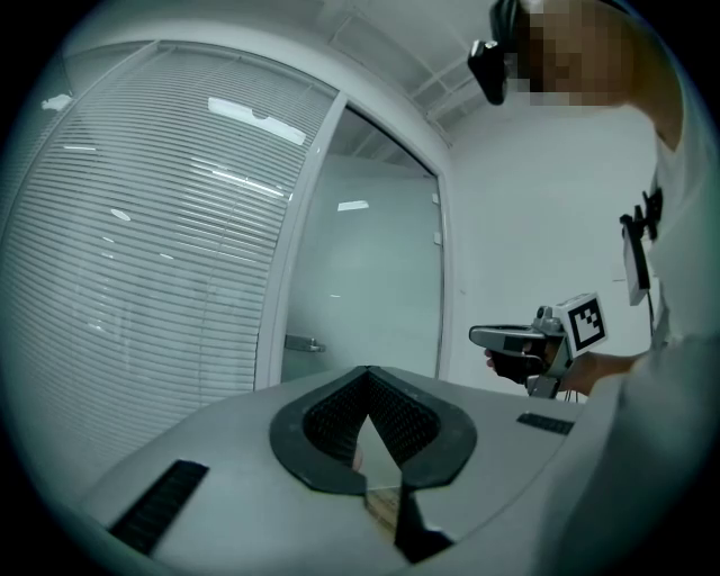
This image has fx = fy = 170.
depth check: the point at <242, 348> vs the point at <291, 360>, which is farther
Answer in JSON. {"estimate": "point at <291, 360>"}
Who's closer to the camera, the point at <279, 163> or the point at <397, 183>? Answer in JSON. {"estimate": "point at <279, 163>"}
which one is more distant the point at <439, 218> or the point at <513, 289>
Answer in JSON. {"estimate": "point at <439, 218>"}
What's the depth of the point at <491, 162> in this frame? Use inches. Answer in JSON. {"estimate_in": 42.8}
